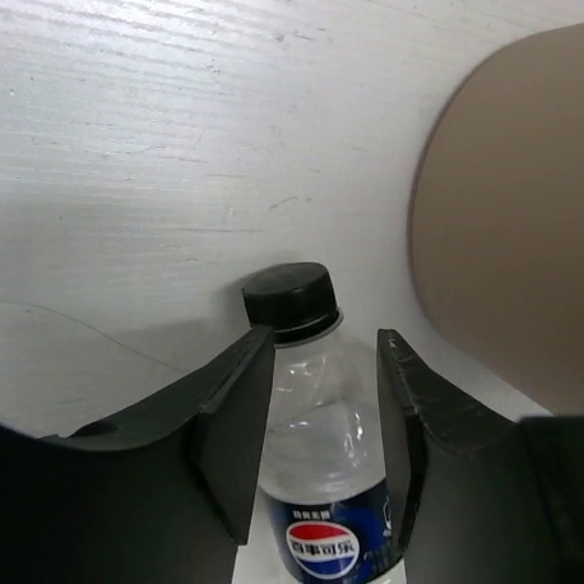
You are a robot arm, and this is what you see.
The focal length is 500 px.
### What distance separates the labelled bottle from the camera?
about 6.4 inches

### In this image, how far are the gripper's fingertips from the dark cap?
about 0.6 inches

